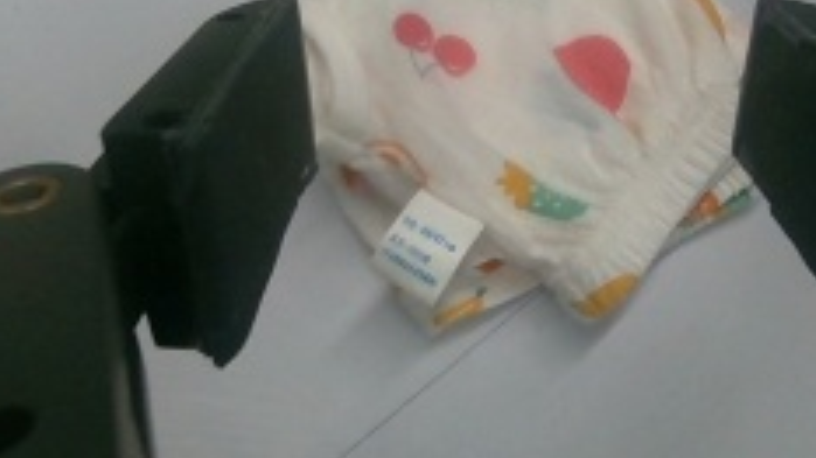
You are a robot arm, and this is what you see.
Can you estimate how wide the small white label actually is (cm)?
1.9 cm
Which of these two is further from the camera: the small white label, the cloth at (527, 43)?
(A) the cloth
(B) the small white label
A
